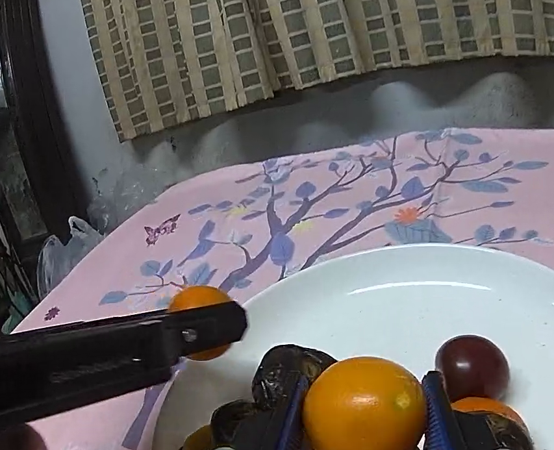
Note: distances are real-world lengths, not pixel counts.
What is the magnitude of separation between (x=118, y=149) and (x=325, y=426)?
1.50m

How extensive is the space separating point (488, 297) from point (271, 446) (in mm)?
198

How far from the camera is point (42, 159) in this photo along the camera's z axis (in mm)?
1383

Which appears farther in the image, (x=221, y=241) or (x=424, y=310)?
(x=221, y=241)

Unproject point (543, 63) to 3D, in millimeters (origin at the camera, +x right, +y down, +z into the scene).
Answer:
(597, -415, 739)

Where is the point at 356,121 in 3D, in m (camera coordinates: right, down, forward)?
(0.200, -0.277, 1.016)

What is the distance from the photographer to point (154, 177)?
1283 mm

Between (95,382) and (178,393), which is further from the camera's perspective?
(178,393)

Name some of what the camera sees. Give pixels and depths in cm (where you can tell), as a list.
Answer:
- dark red plum (471, 364): 15.4 cm
- dark cabinet (12, 87)

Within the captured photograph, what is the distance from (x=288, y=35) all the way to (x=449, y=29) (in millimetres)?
352

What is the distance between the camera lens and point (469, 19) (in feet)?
2.47

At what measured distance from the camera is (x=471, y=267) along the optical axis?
238 mm

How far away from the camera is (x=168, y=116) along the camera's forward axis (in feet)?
3.76

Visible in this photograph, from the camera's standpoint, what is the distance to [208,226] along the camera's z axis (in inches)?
19.80

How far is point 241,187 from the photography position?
590 millimetres

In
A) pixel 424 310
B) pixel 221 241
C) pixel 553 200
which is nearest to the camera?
pixel 424 310

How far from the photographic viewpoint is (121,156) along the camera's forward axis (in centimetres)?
143.0

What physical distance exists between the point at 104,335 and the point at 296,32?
85.3 centimetres
